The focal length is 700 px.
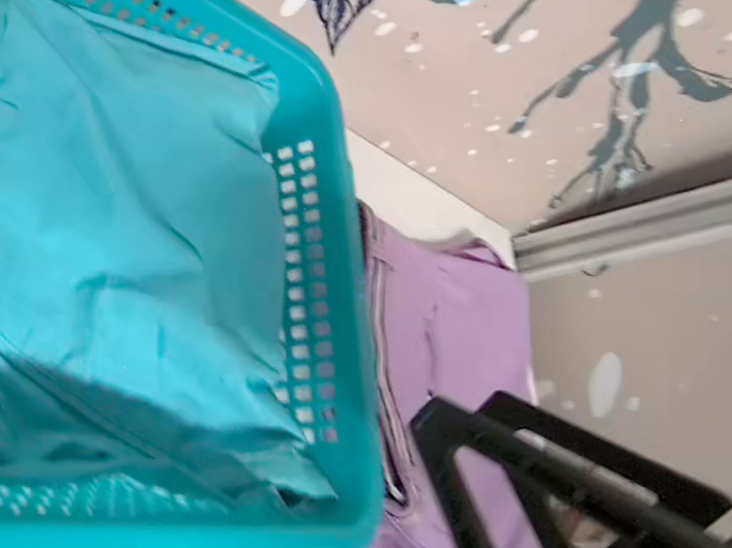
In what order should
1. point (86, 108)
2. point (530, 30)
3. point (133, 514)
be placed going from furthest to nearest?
point (530, 30)
point (86, 108)
point (133, 514)

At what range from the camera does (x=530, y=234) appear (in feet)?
3.120

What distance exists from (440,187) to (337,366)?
42.8 cm

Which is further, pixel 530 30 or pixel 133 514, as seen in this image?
pixel 530 30

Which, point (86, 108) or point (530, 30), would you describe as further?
point (530, 30)

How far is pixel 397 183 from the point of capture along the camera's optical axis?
720 millimetres

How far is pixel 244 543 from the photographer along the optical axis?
11.57 inches

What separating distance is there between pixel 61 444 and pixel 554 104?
1.898 ft

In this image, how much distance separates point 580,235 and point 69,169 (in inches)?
28.10

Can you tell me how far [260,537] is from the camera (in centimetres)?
30.1

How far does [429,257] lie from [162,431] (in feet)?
1.233

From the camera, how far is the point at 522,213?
913 millimetres

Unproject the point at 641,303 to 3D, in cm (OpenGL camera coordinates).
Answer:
(27.1, -2.4, -88.5)

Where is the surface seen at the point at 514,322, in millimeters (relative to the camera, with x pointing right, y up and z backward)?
(124, -38, -732)

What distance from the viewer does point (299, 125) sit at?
0.424 metres

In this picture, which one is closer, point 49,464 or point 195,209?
point 49,464

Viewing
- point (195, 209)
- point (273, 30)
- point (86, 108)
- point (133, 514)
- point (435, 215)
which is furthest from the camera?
point (435, 215)

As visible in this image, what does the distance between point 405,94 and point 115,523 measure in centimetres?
50.5

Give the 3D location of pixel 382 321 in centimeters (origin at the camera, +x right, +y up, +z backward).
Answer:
(0.7, -3.2, -56.1)

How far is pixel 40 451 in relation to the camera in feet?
0.892

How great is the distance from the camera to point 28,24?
288mm

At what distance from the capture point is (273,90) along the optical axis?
41.7 cm

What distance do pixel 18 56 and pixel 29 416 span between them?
0.505ft
